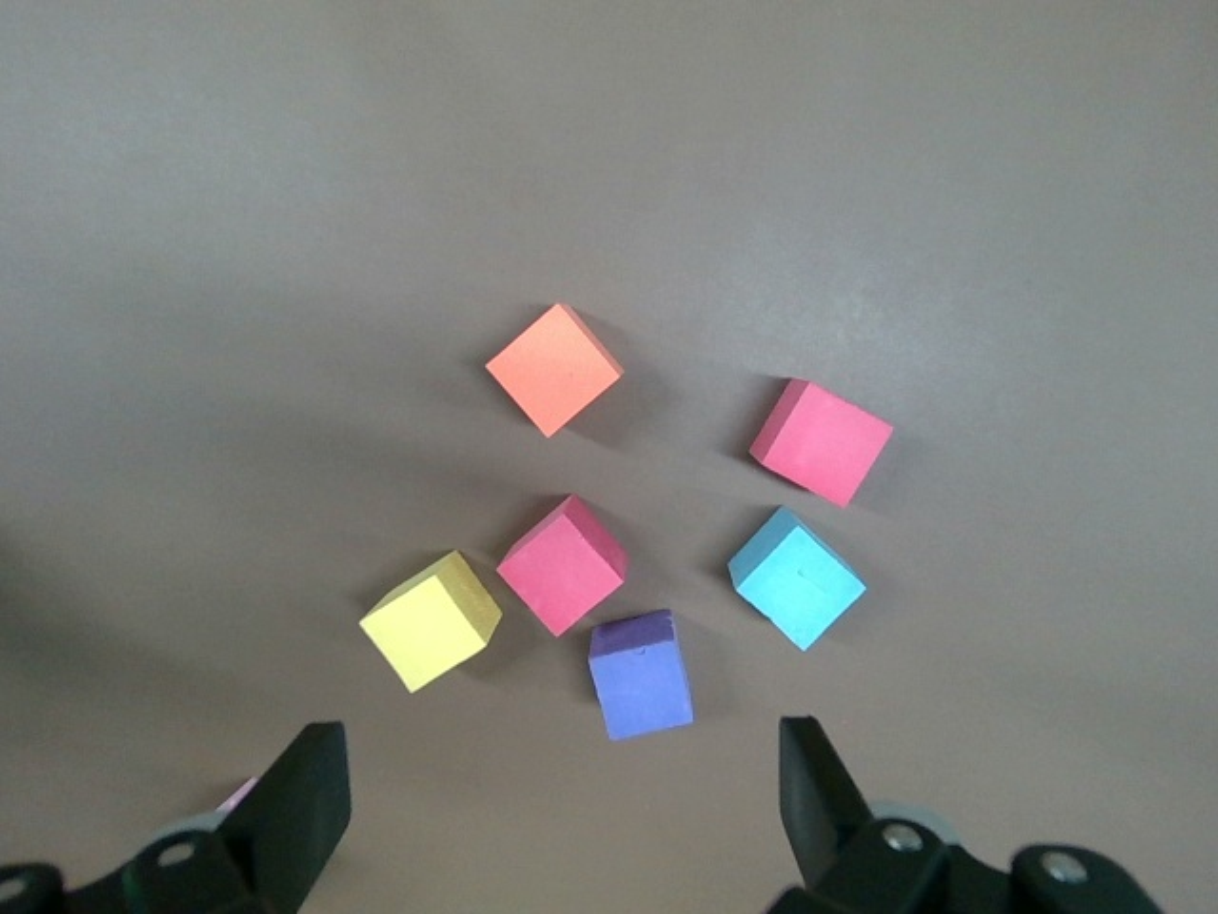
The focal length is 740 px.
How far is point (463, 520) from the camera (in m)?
0.53
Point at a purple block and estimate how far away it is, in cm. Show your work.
Position in the image: (636, 661)
Edges: (626, 620), (652, 731)
Apparent size = sqrt((652 - 626)^2 + (731 - 620)^2) = 114 px
Physical size: about 7.7 cm
Depth = focal length * physical size / apparent size = 740 * 7.7 / 114 = 50.0 cm
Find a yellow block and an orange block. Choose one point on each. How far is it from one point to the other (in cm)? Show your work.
Yellow block: at (432, 619), depth: about 48.3 cm
Orange block: at (556, 366), depth: about 44.6 cm
Difference across the image: about 18.2 cm
Depth difference = 48.3 - 44.6 = 3.7 cm
Distance = sqrt(difference across the image^2 + depth difference^2) = sqrt(18.2^2 + 3.7^2) = 18.6 cm
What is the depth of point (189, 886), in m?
0.10
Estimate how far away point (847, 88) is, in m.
0.47
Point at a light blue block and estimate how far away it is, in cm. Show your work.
Position in the image: (802, 585)
Edges: (752, 538), (833, 619)
Apparent size = sqrt((833 - 752)^2 + (619 - 538)^2) = 115 px
Physical size: about 7.4 cm
Depth = focal length * physical size / apparent size = 740 * 7.4 / 115 = 47.6 cm
